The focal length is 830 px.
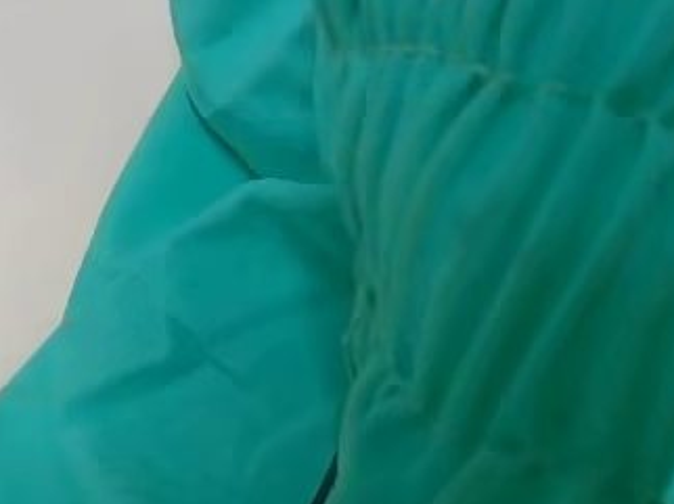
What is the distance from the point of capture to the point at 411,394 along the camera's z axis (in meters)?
0.063

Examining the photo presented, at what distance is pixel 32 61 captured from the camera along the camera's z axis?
0.214 metres

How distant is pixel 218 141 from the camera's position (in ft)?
0.464

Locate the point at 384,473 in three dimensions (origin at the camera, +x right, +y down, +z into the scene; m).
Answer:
(0.004, 0.017, 0.061)

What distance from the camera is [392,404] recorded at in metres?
0.063

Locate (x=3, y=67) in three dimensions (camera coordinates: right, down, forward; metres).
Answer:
(-0.083, -0.045, 0.215)

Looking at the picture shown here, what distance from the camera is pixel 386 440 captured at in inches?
2.45

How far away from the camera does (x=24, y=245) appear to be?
18.7 centimetres

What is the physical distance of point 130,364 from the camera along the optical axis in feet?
0.393

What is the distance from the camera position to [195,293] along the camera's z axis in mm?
119

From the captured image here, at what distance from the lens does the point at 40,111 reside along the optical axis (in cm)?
20.5
